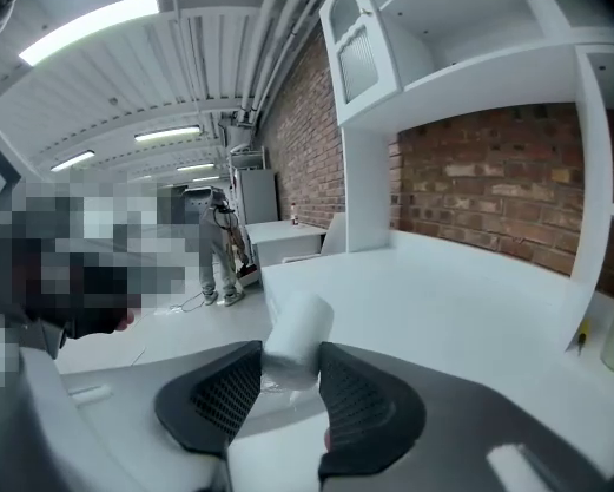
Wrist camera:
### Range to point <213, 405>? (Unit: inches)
Around 2.2 in.

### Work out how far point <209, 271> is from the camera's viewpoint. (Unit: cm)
It's 166.5 cm away.

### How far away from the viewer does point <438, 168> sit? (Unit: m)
Point <438, 168> sits about 0.581 m away.

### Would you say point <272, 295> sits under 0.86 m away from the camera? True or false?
true

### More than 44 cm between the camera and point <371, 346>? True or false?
false

